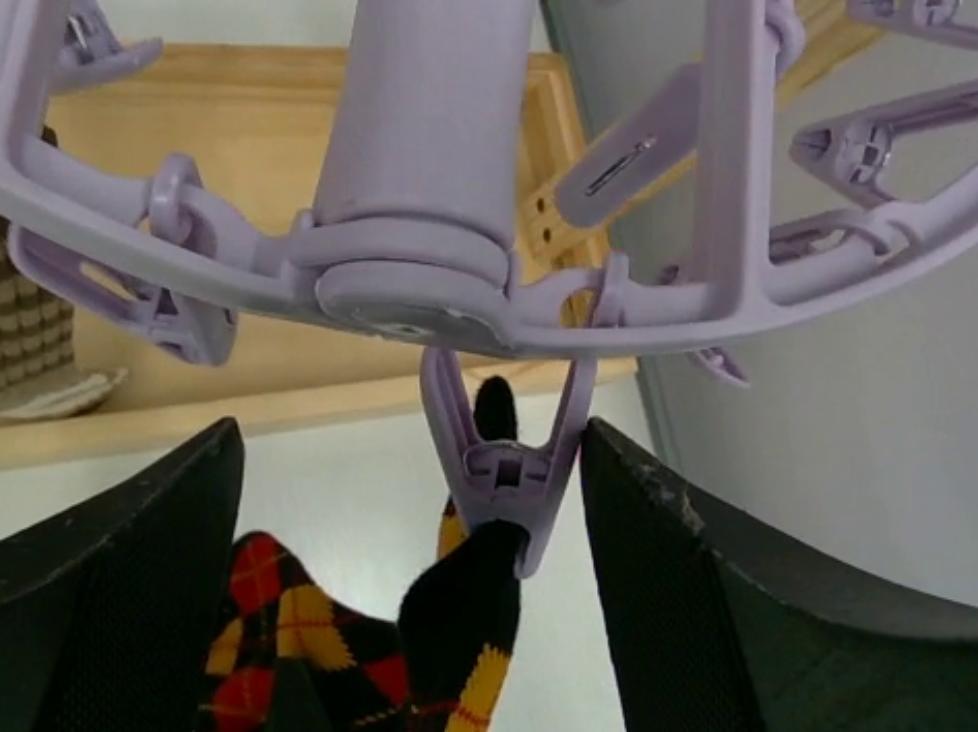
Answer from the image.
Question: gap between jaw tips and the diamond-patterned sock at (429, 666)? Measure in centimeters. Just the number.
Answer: 6

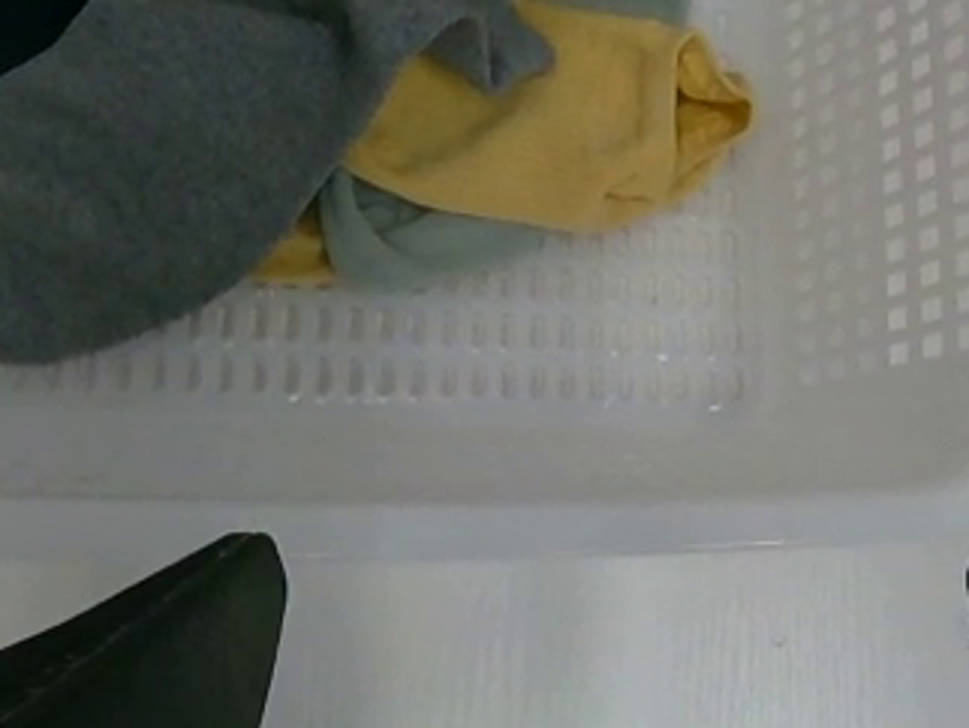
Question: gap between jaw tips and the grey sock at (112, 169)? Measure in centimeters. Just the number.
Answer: 24

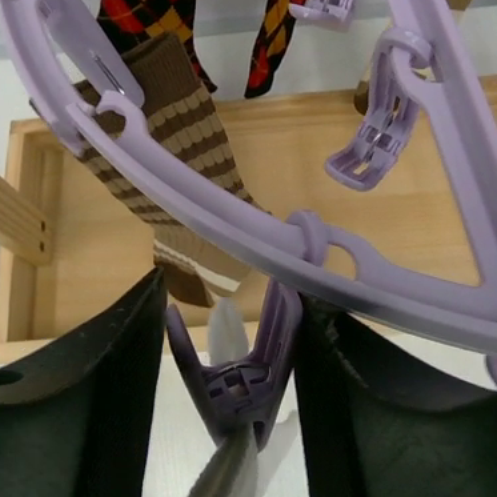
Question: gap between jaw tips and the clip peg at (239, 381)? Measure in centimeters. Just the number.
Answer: 3

